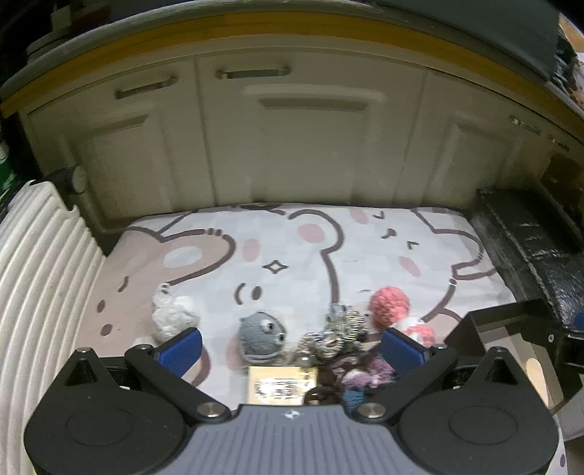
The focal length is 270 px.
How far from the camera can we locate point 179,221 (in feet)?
1.515

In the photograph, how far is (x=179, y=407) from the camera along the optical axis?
6.0 centimetres

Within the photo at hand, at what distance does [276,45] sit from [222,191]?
0.903 feet

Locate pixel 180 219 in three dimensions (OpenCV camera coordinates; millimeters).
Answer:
(-204, -84, 465)

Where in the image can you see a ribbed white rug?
(40, 274)

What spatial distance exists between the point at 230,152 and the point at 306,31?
0.763ft

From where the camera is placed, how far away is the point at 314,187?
482mm

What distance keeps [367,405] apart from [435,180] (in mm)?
537

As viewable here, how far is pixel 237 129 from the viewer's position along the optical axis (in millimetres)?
383

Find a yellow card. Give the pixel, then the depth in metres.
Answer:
(281, 383), 0.263 metres

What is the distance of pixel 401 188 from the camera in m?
0.491

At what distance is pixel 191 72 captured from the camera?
0.297 meters

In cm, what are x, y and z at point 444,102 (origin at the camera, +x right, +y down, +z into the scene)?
(25.8, -27.5, 34.4)

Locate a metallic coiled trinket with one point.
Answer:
(334,334)

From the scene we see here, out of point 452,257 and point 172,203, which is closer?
point 452,257

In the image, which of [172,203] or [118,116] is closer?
[118,116]

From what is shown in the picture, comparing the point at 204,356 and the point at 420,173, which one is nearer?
the point at 204,356

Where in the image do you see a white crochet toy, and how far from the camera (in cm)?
(171, 312), 30.4 cm

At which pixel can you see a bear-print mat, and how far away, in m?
(292, 248), 0.430 m

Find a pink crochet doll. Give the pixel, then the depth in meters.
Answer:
(390, 303), 0.308 meters

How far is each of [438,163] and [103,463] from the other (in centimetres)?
57.3

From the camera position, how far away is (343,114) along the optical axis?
0.374 m

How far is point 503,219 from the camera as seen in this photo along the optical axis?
0.405 metres
